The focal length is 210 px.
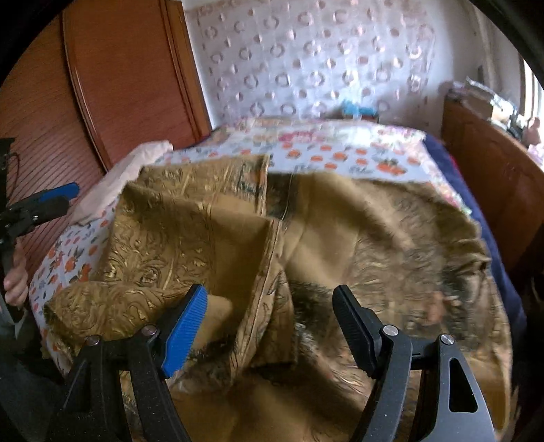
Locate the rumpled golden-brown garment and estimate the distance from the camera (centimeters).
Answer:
[340,239], 16.3 centimeters

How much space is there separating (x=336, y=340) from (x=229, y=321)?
6.2 cm

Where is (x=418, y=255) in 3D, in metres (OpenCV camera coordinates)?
(0.110, 0.025, 0.132)

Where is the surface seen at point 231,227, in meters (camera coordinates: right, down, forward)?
(-0.029, 0.005, 0.154)

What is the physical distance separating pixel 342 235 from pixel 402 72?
2.004m

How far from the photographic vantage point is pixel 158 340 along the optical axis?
0.062 m

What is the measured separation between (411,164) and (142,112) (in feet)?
3.860

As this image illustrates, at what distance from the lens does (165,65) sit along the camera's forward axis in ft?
2.973

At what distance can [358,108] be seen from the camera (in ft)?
5.200

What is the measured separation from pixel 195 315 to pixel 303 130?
4.105ft

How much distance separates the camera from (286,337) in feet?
0.344

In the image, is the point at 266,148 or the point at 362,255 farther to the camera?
the point at 266,148

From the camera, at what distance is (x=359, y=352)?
6.7 cm

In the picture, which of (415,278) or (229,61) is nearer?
(415,278)

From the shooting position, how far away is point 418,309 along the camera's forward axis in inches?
3.83

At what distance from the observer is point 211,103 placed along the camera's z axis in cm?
202.1

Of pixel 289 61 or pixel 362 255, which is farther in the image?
pixel 289 61

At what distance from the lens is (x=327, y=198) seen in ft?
0.625
